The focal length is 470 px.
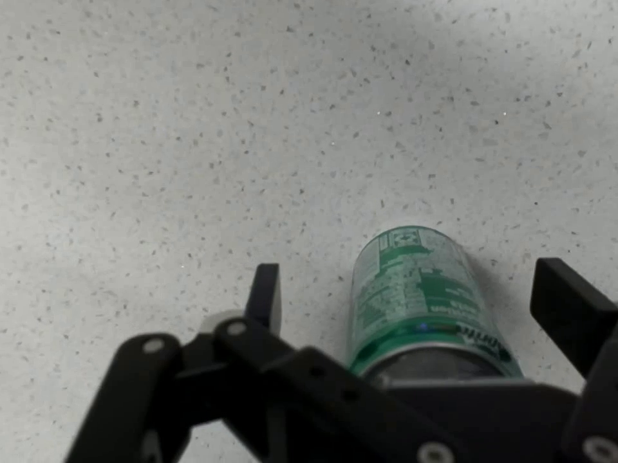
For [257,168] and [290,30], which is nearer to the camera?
[290,30]

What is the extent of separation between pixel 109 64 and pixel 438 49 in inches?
5.87

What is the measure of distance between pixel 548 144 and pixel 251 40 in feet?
0.460

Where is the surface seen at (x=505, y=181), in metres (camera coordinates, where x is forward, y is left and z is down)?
(0.215, -0.091, -0.023)

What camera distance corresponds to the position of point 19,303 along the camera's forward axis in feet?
0.885

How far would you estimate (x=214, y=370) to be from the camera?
107 millimetres

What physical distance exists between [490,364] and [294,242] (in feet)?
0.418

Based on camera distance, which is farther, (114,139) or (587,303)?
(114,139)

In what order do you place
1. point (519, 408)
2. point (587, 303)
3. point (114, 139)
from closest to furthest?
point (519, 408) < point (587, 303) < point (114, 139)

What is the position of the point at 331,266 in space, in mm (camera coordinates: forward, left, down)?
(240, -11, 18)

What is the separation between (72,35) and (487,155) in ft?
0.649

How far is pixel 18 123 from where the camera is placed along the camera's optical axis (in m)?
0.234

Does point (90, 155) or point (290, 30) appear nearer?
point (290, 30)

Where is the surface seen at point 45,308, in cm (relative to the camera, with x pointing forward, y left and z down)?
(26.9, 14.9, 4.3)

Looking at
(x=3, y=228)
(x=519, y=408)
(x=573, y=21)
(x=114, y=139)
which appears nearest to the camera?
(x=519, y=408)

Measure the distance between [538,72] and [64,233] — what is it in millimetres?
244

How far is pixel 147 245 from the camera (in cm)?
24.8

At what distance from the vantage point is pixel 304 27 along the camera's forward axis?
20.3 cm

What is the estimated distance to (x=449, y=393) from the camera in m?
0.091

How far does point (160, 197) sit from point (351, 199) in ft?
0.315

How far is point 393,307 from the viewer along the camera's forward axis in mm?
154

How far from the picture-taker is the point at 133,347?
0.107 meters

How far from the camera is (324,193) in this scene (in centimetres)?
22.8
